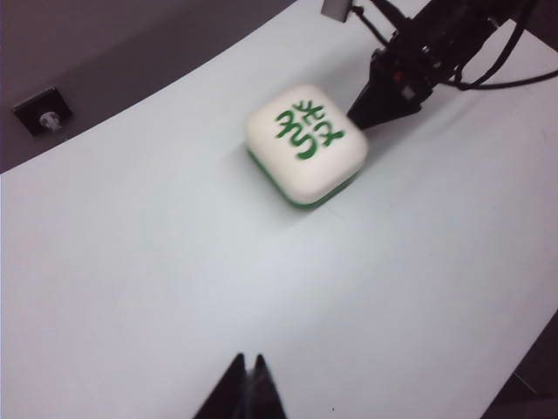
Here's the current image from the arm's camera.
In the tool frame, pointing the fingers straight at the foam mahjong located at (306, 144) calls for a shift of 2.4 centimeters to the right and 3.8 centimeters down.
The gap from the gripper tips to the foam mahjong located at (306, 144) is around 27.1 centimeters.
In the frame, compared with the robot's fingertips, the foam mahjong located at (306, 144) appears higher.
